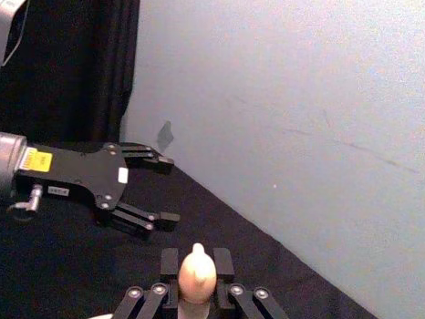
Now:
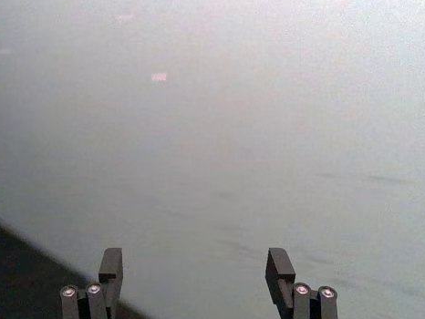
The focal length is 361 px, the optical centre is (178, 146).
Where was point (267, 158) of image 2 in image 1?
out of view
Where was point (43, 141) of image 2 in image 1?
[242, 84]
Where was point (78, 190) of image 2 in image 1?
[283, 143]
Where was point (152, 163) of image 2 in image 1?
[409, 115]
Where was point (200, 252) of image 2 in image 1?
out of view
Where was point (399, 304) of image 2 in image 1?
out of view
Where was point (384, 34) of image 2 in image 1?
out of view
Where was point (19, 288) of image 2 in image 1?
[211, 240]
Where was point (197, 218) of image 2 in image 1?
out of view
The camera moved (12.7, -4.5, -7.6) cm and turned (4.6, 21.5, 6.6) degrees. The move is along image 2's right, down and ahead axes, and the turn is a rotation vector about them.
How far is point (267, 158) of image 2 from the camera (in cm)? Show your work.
Same point in image 1: out of view, so can't triangulate
Estimated depth ≈ 43.2 cm
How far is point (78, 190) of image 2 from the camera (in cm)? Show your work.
Same point in image 1: (283, 143)
Lens distortion: small
With the camera's turn undone = (283, 143) rotated by (-4.6, -21.5, -6.6) degrees = (146, 168)
Disparity in x = 146 − 78 = 68 px
Pixels from centre = 146 − 178 = -32 px
Depth = (focal length × move right − pixels from centre × move ahead) / disparity = (361 × 12.7 − (-32) × (-7.6)) / 68 = (4584.7 − 243.2) / 68 = 4341.5 / 68 = 63.8 cm
